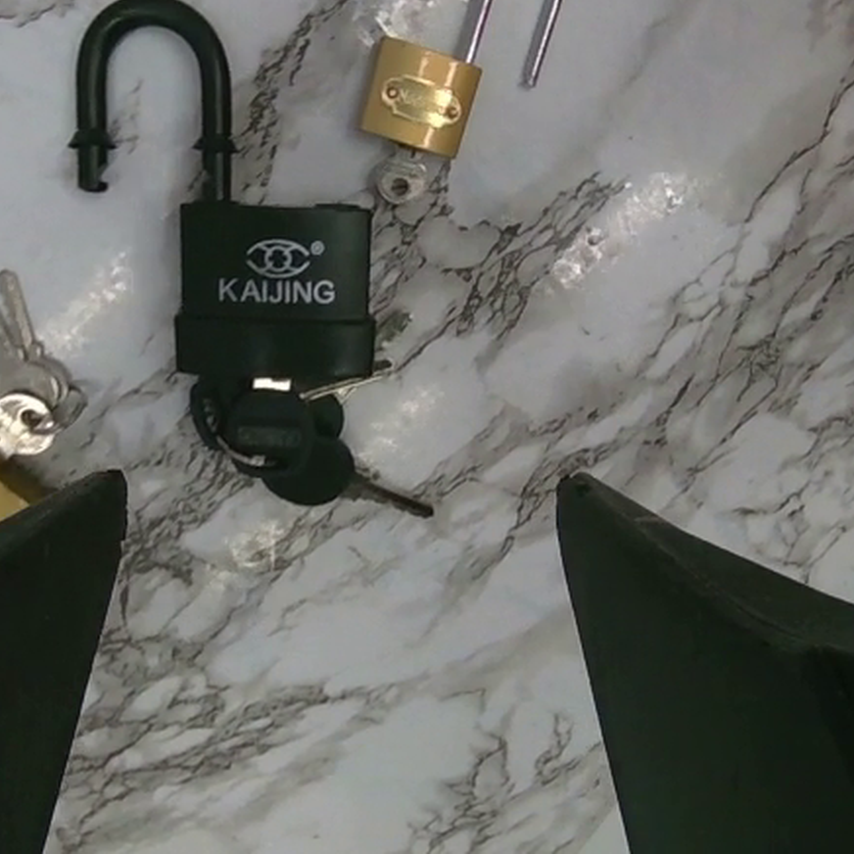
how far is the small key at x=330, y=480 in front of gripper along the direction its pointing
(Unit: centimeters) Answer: 5.6
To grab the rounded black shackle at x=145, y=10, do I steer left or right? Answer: left
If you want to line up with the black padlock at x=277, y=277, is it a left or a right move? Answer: left
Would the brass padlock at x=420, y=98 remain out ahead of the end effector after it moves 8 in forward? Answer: Nope.
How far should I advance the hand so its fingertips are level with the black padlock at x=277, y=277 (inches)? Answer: 3.0
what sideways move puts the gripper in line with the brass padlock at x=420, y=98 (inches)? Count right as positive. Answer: 0.8
